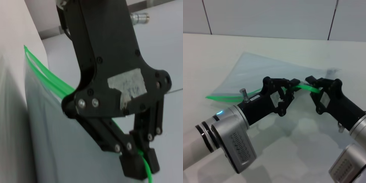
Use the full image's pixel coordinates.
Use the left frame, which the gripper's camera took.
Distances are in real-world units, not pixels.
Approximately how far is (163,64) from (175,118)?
7.35 inches

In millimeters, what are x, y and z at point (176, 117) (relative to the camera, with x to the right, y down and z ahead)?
(197, 60, 539)

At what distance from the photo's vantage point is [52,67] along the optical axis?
0.782 metres

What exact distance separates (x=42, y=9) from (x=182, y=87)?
1.762 ft

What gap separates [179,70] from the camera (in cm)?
63.3

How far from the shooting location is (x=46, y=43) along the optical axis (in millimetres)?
882

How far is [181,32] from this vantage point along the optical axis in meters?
0.738

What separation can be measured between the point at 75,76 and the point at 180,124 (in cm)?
34.0

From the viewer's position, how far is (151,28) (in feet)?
2.581

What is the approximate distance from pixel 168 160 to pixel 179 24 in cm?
48.6

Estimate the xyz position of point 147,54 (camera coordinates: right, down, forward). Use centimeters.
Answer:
(17.1, -11.2, 70.4)

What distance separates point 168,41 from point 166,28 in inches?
2.67

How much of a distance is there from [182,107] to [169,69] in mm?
133

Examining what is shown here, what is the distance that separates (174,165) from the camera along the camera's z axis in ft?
1.521

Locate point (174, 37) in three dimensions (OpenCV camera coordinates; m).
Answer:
(0.261, -0.170, 0.729)

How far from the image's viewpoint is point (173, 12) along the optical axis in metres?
0.824

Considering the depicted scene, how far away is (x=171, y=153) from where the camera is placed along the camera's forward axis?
1.583 feet

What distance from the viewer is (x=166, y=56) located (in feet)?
2.227
